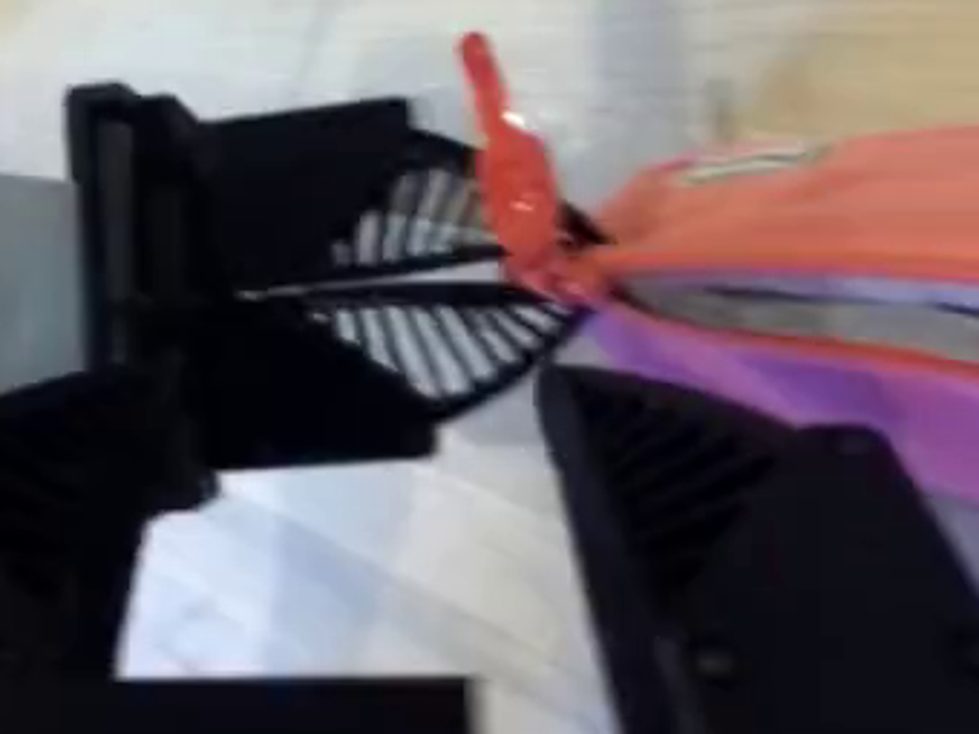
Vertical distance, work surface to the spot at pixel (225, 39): 0.000 metres
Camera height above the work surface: 0.315 metres
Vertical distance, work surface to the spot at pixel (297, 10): 0.000 metres
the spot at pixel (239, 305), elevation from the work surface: 0.155 metres
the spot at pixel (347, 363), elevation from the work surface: 0.138 metres
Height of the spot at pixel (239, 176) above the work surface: 0.152 metres
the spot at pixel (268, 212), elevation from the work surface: 0.148 metres
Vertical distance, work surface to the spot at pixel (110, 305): 0.179 metres
